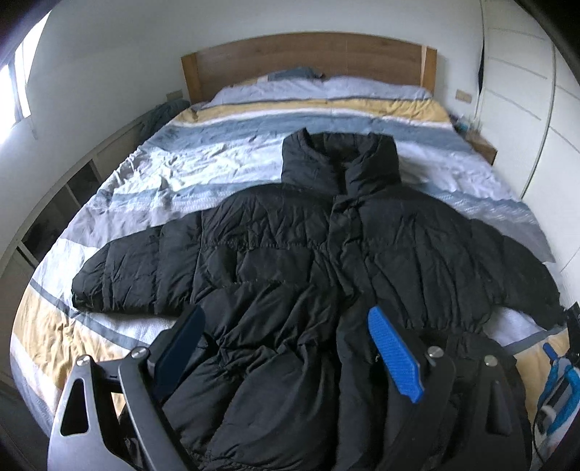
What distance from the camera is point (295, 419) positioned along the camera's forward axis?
160 millimetres

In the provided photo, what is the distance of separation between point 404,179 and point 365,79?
102.1 cm

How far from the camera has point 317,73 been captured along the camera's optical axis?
3.750ft

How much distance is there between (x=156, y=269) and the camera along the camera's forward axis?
32.8 centimetres

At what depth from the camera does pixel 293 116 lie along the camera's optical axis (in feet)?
2.988

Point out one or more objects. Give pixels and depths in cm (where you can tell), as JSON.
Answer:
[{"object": "black puffer coat", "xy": [290, 253], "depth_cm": 34.4}, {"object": "wooden headboard", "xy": [309, 58], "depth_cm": 109.5}, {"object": "striped bed", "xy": [203, 158], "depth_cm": 68.8}, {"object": "small nightstand", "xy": [477, 148]}]

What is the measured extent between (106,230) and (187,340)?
60.2 centimetres

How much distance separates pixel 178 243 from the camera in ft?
1.197

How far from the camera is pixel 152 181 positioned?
62.1 cm

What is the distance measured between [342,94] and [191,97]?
113.6 centimetres

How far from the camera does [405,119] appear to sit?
910 mm

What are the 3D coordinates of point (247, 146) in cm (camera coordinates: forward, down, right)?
(71.3, -33.7, -14.0)

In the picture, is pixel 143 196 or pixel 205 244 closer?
pixel 205 244

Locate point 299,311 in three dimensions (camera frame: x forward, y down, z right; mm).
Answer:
(256, 80, 14)

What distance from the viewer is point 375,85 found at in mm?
1005

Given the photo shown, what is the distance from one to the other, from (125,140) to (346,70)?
166.6 cm

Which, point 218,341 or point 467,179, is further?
point 467,179

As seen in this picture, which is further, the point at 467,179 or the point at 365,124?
the point at 365,124
